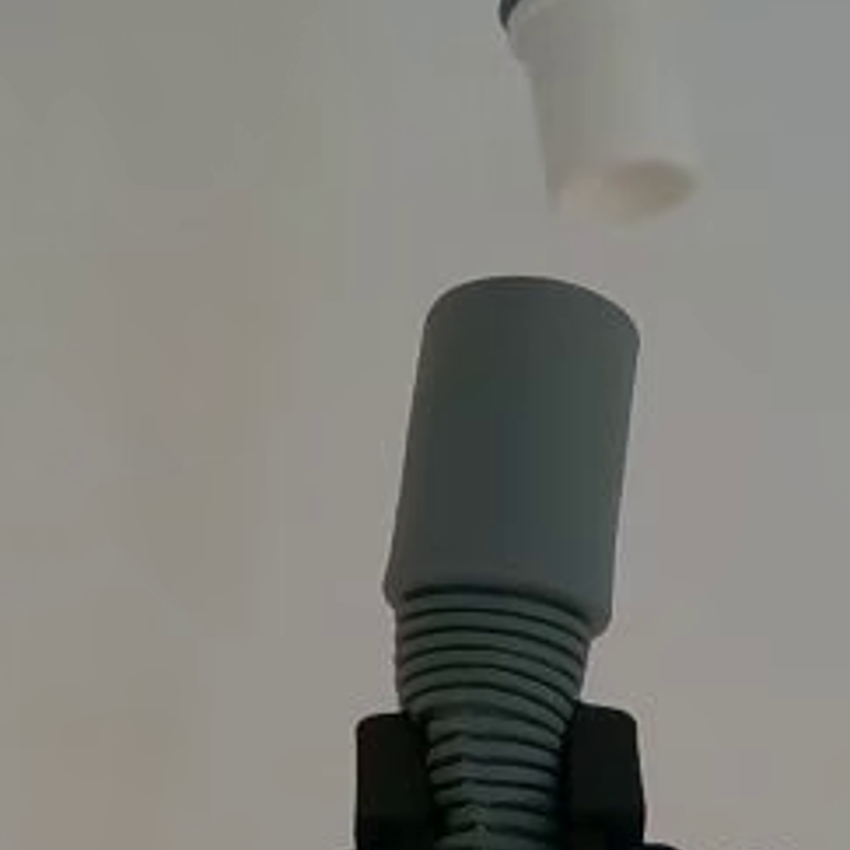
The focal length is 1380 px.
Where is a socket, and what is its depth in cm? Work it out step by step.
Pixel: (522, 435)
Endpoints: (498, 588), (545, 280)
Apparent span = √((545 − 498)² + (588 − 280)²) = 312 px
Real span ≈ 3.8 cm
Depth = focal length × real span / apparent span = 1380 × 3.8 / 312 = 16.8 cm
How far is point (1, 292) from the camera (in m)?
0.46
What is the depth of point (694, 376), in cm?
45.1
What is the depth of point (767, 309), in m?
0.45
